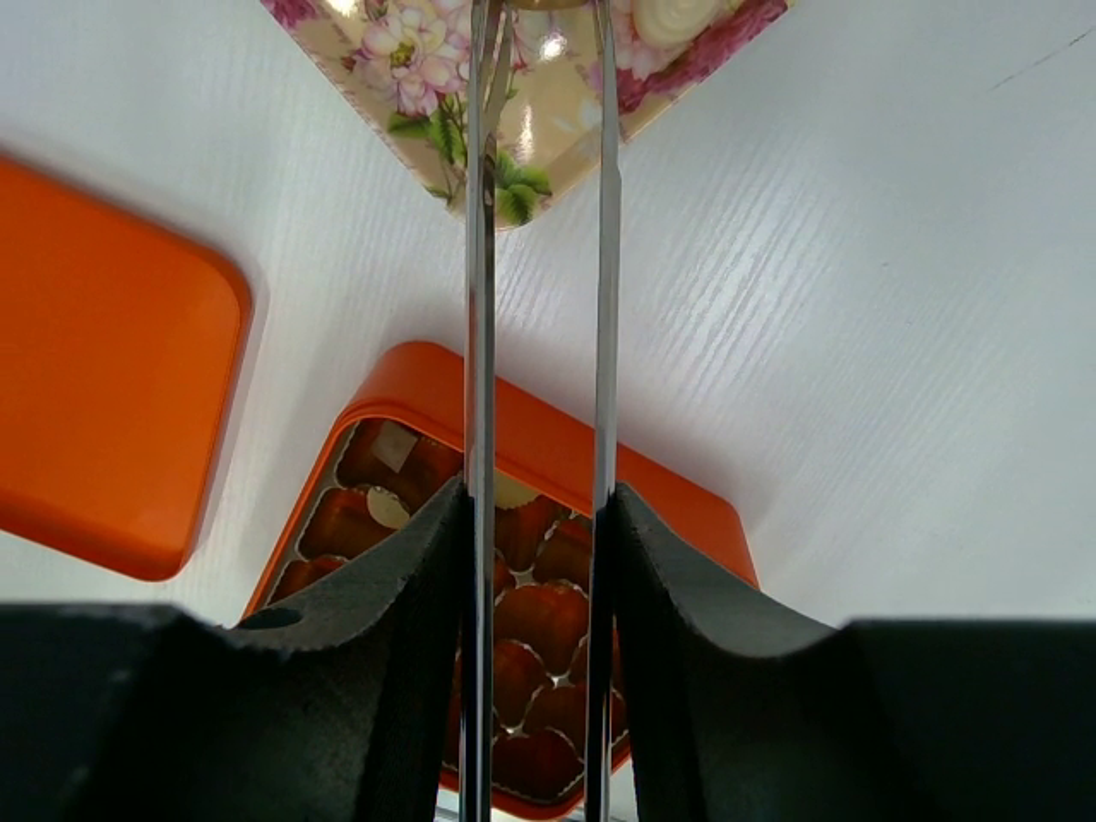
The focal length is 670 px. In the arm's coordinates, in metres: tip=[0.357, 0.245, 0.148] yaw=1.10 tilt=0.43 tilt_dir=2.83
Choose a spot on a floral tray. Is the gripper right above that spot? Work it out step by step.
Floral tray: pixel (394, 55)
Going straight down, the gripper lands at: (568, 313)
Gap right in the picture ≈ -0.060 m
Gap up in the picture ≈ 0.091 m
Picture right, in the arm's axes = (cos(yaw), sin(yaw)) = (cos(1.10), sin(1.10)) = (0.454, 0.891)
Picture up, in the arm's axes = (-sin(yaw), cos(yaw)) = (-0.891, 0.454)
Move = gap right × picture right + gap up × picture up = -0.060 × (0.454, 0.891) + 0.091 × (-0.891, 0.454) = (-0.108, -0.012) m
Goal = tip + move = (0.357, 0.245) + (-0.108, -0.012) = (0.249, 0.233) m
Distance to move = √((-0.108)² + (-0.012)²) = 0.109 m
Lined up (within 0.02 m)? 0.109 ≥ 0.02, so no
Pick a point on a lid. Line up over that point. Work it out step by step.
Lid: pixel (124, 317)
Going straight down, the gripper lands at: (568, 313)
Gap right in the picture ≈ -0.186 m
Gap up in the picture ≈ -0.006 m
Picture right, in the arm's axes = (cos(yaw), sin(yaw)) = (cos(1.10), sin(1.10)) = (0.454, 0.891)
Picture up, in the arm's axes = (-sin(yaw), cos(yaw)) = (-0.891, 0.454)
Move = gap right × picture right + gap up × picture up = -0.186 × (0.454, 0.891) + (-0.006) × (-0.891, 0.454) = (-0.079, -0.168) m
Goal = tip + move = (0.357, 0.245) + (-0.079, -0.168) = (0.278, 0.077) m
Distance to move = √((-0.079)² + (-0.168)²) = 0.186 m
Lined up before the move (within 0.02 m)? 0.186 ≥ 0.02, so no
